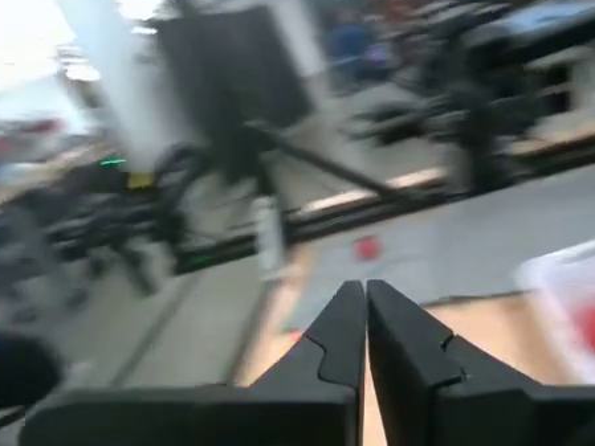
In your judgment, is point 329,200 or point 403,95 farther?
point 403,95

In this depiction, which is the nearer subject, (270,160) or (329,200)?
(270,160)

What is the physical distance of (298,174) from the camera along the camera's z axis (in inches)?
30.85

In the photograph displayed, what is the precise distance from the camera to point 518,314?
43.6 centimetres

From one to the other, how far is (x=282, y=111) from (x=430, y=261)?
455.5 centimetres

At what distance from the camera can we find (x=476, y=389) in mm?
55

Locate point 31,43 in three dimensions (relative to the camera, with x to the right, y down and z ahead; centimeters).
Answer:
(-210.6, -143.0, 351.3)

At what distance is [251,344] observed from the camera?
58.2 cm

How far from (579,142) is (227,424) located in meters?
0.800

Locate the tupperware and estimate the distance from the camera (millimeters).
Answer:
(571, 305), 374 millimeters

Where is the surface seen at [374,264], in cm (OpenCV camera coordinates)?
(11.3, 6.0, 62.7)

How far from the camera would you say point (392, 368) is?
0.078 m

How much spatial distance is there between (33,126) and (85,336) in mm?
1895

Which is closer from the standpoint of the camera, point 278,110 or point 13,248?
point 13,248

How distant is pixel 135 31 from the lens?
3608mm

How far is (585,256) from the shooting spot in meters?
0.358

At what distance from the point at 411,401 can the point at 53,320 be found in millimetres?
3646

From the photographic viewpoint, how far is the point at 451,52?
520mm
